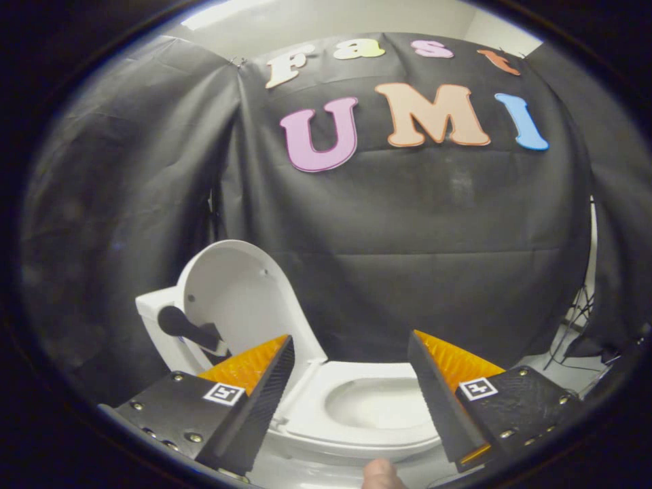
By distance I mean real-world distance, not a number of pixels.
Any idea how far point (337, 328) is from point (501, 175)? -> distance from point (337, 328) to point (501, 175) is roughly 82.0 cm
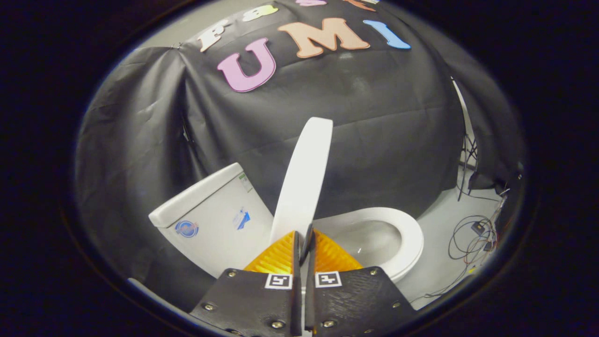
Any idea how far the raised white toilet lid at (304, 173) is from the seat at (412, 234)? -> distance from the raised white toilet lid at (304, 173) to the seat at (412, 234) is roughly 35.4 cm
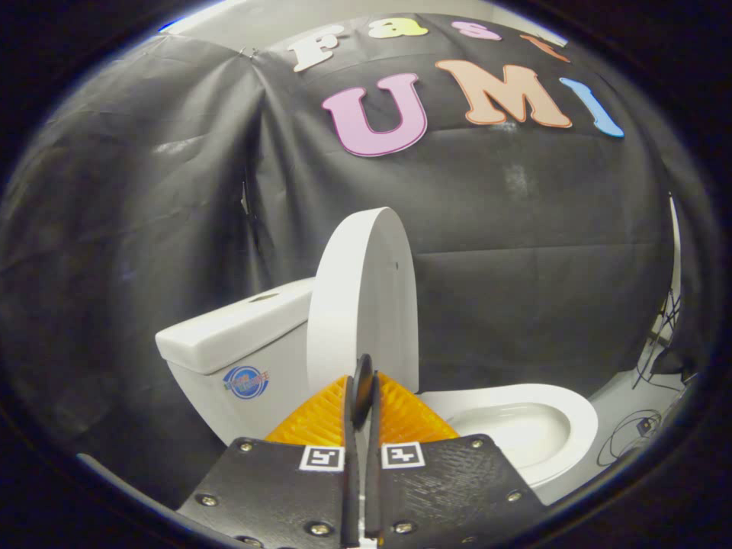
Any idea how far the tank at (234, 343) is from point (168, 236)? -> distance from the tank at (234, 343) to point (168, 236) is roughly 42.1 cm
